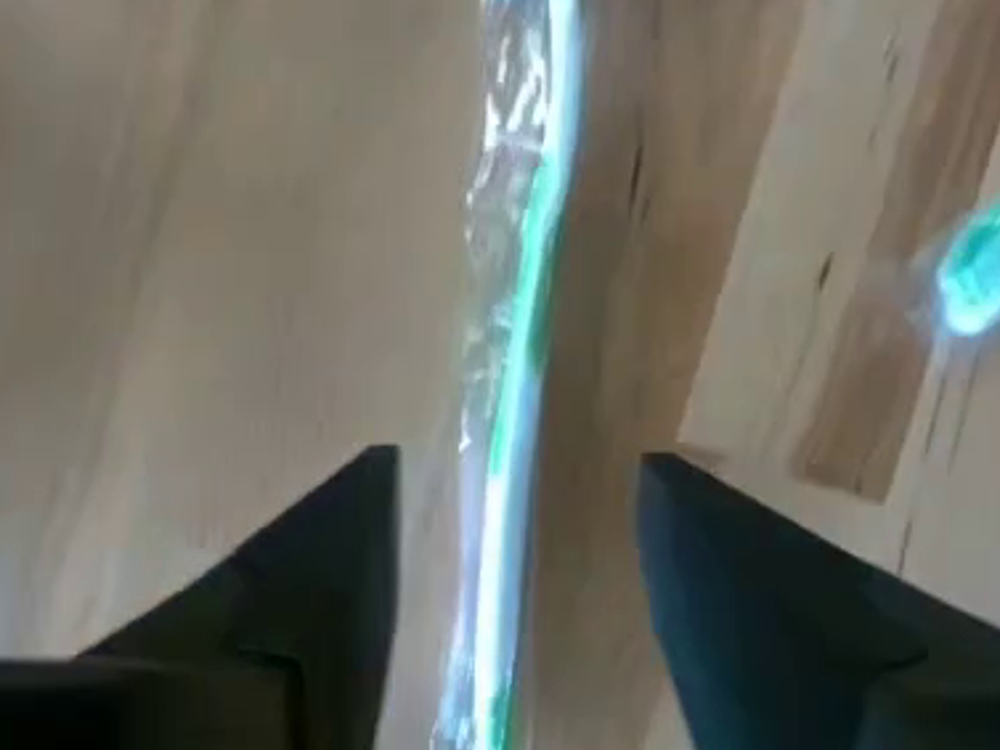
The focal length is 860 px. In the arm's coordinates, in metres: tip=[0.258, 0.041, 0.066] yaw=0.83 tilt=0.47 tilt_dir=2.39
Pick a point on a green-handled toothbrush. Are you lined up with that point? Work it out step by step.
Green-handled toothbrush: pixel (513, 375)
Where the gripper would land: (497, 490)
Offset right in the image ≈ 0.002 m
Offset up in the image ≈ 0.021 m
Image right, in the arm's axes = (cos(yaw), sin(yaw)) = (cos(0.83), sin(0.83)) = (0.675, 0.738)
Image up, in the arm's axes = (-sin(yaw), cos(yaw)) = (-0.738, 0.675)
Move = offset right × image right + offset up × image up = 0.002 × (0.675, 0.738) + 0.021 × (-0.738, 0.675) = (-0.014, 0.016) m
New position = tip + move = (0.258, 0.041) + (-0.014, 0.016) = (0.244, 0.057) m
Length of the move = √((-0.014)² + 0.016²) = 0.021 m
Lined up (within 0.02 m)? 0.021 ≥ 0.02, so no
